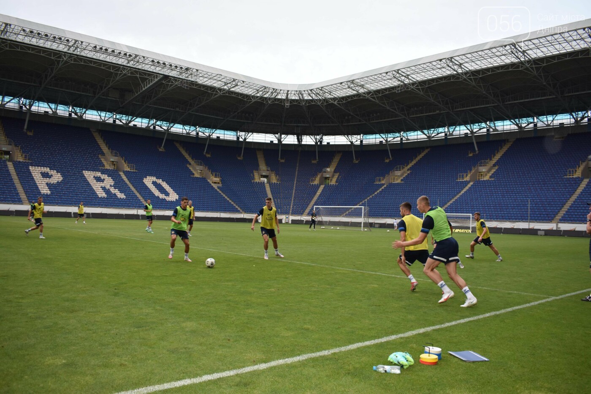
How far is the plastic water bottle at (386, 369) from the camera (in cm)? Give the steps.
Edges: (372, 368), (400, 369)
Real size ≈ 30.8 cm
Size in the image = √((400 − 372)² + (369 − 368)²) = 28 px
Focal length ≈ 420 px
Depth = focal length × real size ÷ size in the image = 420 × 30.8 ÷ 28 = 462.0 cm
